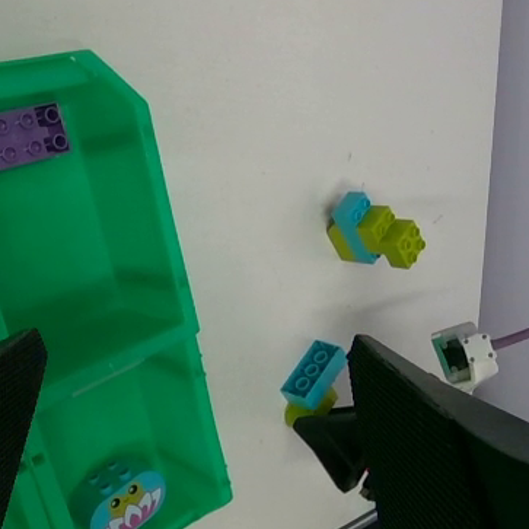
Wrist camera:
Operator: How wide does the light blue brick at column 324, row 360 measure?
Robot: 3.5 cm
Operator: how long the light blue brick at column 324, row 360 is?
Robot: 6.5 cm
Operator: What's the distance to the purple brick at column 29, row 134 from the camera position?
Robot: 33.7 cm
